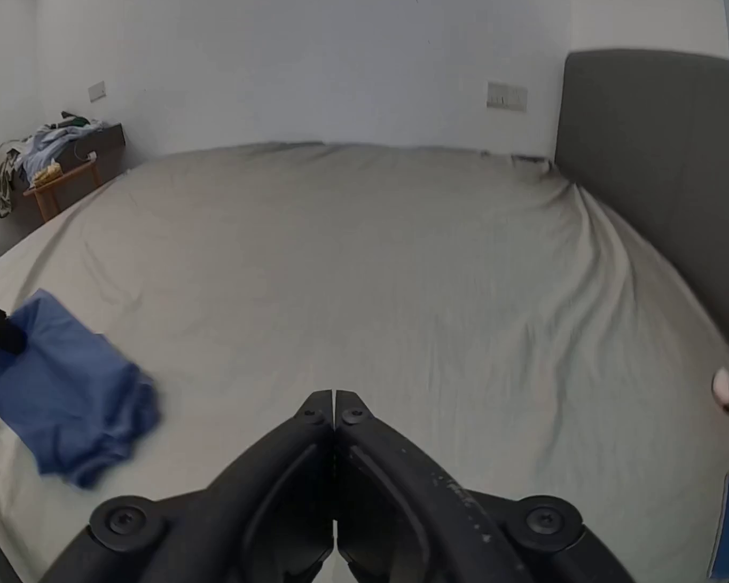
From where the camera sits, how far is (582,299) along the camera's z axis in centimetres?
41.3

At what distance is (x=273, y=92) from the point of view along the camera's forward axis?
3.527ft

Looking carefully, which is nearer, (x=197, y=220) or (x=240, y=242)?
(x=240, y=242)

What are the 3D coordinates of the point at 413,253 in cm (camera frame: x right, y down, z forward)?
(8.4, -6.5, 51.4)

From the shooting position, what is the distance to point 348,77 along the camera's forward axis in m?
1.02

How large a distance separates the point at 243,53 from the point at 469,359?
1415mm

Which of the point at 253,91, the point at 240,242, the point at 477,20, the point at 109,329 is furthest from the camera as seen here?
the point at 253,91

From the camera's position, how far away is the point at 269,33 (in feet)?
2.96

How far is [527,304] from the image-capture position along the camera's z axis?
409mm

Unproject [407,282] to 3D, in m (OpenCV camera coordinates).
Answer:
(0.065, -0.013, 0.451)

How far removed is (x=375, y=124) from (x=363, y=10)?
491mm

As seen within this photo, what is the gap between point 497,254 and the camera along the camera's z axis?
0.52 meters

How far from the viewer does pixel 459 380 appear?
1.041 feet

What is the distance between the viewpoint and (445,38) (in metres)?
0.87

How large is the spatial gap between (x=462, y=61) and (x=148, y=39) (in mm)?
1514

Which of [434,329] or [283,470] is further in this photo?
[434,329]

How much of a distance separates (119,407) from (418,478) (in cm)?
33.9

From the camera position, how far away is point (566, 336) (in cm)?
35.7

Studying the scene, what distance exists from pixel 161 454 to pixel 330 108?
1279 millimetres

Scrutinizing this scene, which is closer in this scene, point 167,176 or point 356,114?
point 167,176

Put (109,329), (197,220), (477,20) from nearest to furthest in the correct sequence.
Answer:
1. (109,329)
2. (197,220)
3. (477,20)

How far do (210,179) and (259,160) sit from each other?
0.22 m

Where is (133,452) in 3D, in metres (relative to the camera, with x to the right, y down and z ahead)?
(-0.229, 0.174, 0.221)
